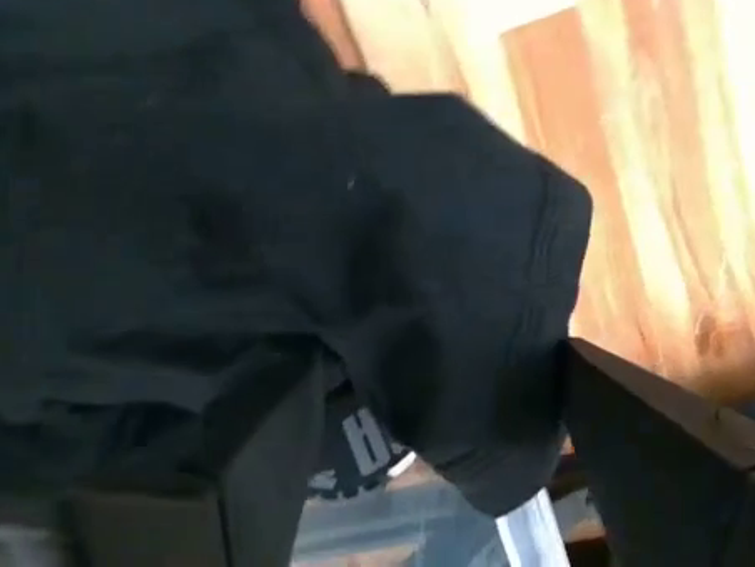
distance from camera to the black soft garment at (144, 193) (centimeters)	17.0
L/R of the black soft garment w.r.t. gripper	left
